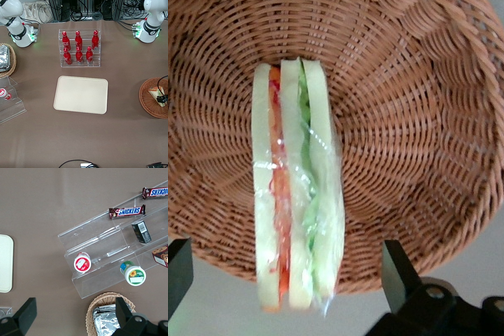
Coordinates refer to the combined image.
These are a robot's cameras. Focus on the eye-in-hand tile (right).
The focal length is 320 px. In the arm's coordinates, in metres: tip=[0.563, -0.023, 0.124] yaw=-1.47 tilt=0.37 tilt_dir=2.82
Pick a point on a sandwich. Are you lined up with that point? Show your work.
Sandwich: pixel (295, 212)
Going straight down, the gripper lands at: (299, 207)
Gap right in the picture ≈ -0.002 m
Gap up in the picture ≈ -0.003 m
Picture right, in the arm's axes = (cos(yaw), sin(yaw)) = (cos(-1.47), sin(-1.47)) = (0.101, -0.995)
Picture up, in the arm's axes = (-sin(yaw), cos(yaw)) = (0.995, 0.101)
Move = gap right × picture right + gap up × picture up = -0.002 × (0.101, -0.995) + (-0.003) × (0.995, 0.101) = (-0.003, 0.002) m
Target = tip + move = (0.563, -0.023) + (-0.003, 0.002) = (0.560, -0.021) m
Distance to move = √((-0.003)² + 0.002²) = 0.004 m
Lined up (within 0.02 m)? 0.004 < 0.02, so yes
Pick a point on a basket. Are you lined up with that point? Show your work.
Basket: pixel (446, 102)
Going straight down, the gripper lands at: (299, 207)
Gap right in the picture ≈ 0.091 m
Gap up in the picture ≈ 0.038 m
Picture right, in the arm's axes = (cos(yaw), sin(yaw)) = (cos(-1.47), sin(-1.47)) = (0.101, -0.995)
Picture up, in the arm's axes = (-sin(yaw), cos(yaw)) = (0.995, 0.101)
Move = gap right × picture right + gap up × picture up = 0.091 × (0.101, -0.995) + 0.038 × (0.995, 0.101) = (0.047, -0.087) m
Target = tip + move = (0.563, -0.023) + (0.047, -0.087) = (0.610, -0.110) m
Distance to move = √(0.047² + (-0.087)²) = 0.099 m
Lined up (within 0.02 m)? 0.099 ≥ 0.02, so no
